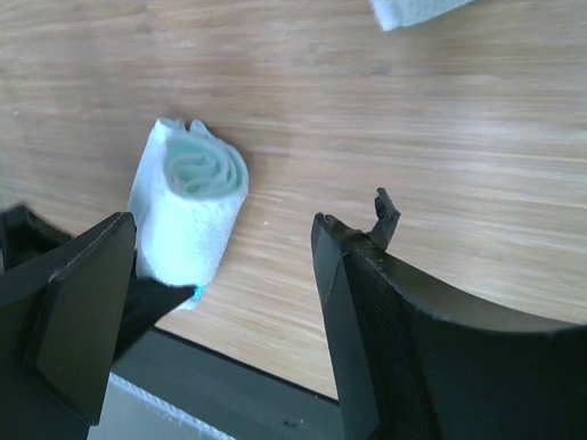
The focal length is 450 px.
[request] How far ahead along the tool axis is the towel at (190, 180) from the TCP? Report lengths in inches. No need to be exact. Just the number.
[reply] 3
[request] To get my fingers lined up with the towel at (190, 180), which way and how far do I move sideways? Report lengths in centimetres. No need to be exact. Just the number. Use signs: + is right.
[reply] -2
